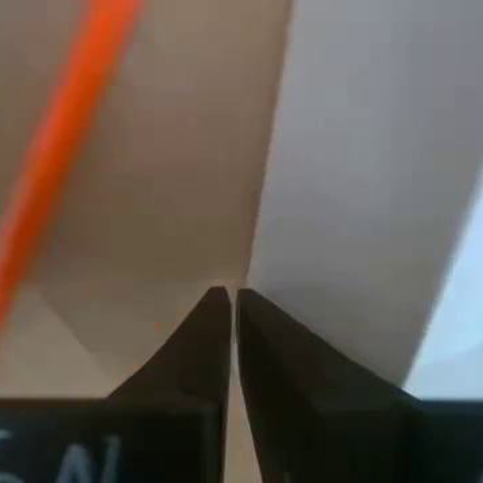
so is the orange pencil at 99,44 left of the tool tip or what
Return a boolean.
true

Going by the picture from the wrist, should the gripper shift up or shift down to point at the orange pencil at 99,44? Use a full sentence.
To be aimed dead at the orange pencil at 99,44, I should move in my camera view up.

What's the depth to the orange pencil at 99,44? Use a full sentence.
From the lens, the orange pencil at 99,44 is about 8.3 cm away.

